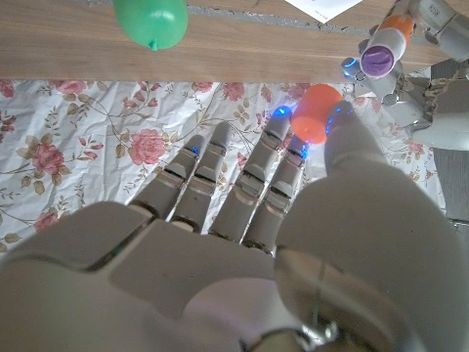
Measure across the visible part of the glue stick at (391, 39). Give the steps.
True size ≈ 2.4 cm
Endpoints: (377, 30), (405, 49)
Size in pixels = √((405 − 377)² + (49 − 30)²) = 34 px
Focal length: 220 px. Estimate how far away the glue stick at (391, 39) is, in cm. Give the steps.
Distance from the camera = focal length × true size ÷ size in pixels = 220 × 2.4 ÷ 34 = 15.5 cm
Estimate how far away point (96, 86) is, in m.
0.472
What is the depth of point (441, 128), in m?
0.205
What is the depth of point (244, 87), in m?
0.604
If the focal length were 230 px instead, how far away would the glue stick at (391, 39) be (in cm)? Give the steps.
Distance from the camera = focal length × true size ÷ size in pixels = 230 × 2.4 ÷ 34 = 16.2 cm
